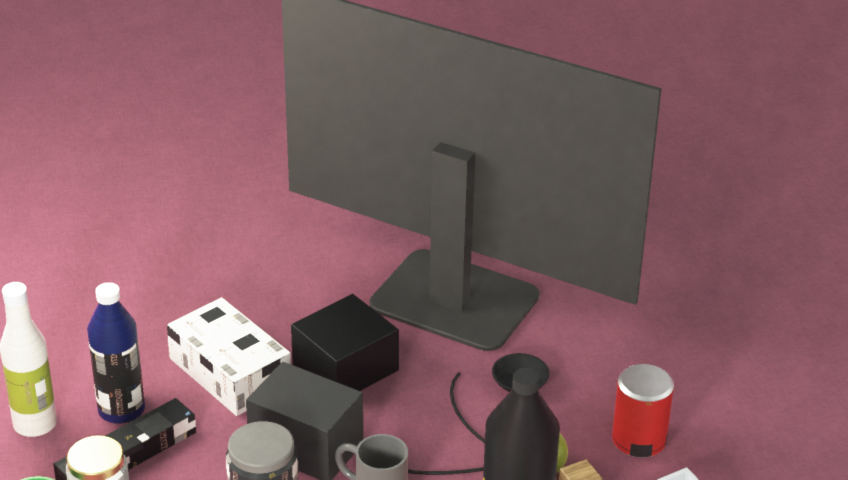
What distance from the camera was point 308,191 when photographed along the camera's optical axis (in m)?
2.66

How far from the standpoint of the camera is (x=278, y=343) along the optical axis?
245.9cm

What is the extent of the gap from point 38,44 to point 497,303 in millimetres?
1115

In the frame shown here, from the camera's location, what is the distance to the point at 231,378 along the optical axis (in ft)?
7.87

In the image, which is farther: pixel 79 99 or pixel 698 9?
pixel 698 9

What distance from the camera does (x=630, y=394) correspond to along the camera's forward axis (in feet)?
7.60

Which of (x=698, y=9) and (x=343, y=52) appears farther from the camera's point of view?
(x=698, y=9)

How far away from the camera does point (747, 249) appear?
2.76m

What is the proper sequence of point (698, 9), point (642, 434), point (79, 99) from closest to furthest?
point (642, 434), point (79, 99), point (698, 9)

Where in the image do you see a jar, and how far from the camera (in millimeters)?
[262, 453], 2182 millimeters

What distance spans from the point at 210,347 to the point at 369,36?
486 mm

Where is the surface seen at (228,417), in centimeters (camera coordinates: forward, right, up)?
(242.9, -27.0, -24.5)

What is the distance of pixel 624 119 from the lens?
2.31 metres

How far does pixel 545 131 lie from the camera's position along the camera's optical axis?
7.821 feet

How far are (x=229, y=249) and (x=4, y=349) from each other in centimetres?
50.8

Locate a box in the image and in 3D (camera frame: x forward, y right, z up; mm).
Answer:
[224,352], at (2442, -277, -156)

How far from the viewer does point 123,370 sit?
236.3cm

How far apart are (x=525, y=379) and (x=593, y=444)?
40.1 cm

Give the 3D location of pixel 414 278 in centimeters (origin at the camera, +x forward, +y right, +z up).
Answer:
(266.9, -1.4, -5.8)
